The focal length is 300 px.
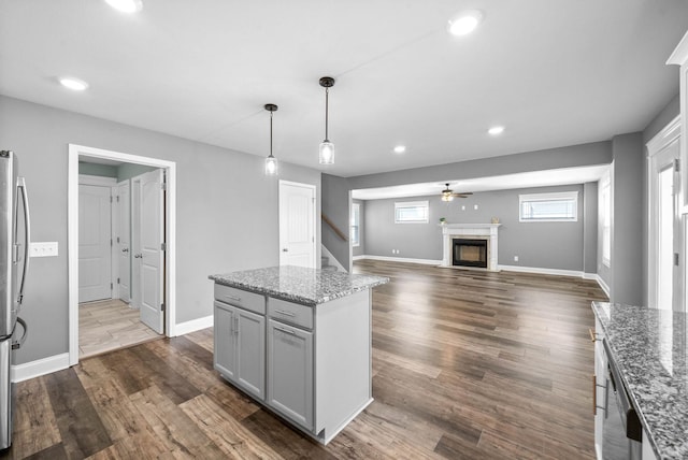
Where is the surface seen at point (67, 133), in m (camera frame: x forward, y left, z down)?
(2.80, 2.62, -0.91)

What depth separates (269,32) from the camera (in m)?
1.70

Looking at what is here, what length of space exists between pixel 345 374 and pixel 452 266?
8.16 metres

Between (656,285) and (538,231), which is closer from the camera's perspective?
(656,285)

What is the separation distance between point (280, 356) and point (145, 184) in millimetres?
3242

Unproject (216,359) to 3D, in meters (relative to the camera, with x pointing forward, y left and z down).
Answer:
(2.49, 1.07, 1.09)

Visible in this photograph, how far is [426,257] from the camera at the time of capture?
10070 mm

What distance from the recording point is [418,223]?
10.1 meters

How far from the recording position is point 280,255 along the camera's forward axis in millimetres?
4824

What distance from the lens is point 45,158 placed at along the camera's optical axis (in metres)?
2.68

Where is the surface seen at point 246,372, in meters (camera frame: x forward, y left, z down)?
(2.21, 0.73, 1.07)

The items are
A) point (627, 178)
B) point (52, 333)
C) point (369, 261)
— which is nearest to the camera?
point (52, 333)

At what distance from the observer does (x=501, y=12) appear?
1.54 m

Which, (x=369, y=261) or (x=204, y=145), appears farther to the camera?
(x=369, y=261)

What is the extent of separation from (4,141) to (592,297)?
825cm

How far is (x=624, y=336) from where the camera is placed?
1.20 m

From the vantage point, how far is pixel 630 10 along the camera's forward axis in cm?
152

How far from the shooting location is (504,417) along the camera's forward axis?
206cm

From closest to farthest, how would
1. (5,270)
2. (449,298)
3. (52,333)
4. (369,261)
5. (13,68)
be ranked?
(5,270), (13,68), (52,333), (449,298), (369,261)

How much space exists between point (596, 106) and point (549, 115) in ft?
1.18

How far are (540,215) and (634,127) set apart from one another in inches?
205

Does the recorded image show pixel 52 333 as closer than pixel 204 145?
Yes

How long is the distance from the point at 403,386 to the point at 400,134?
2728mm
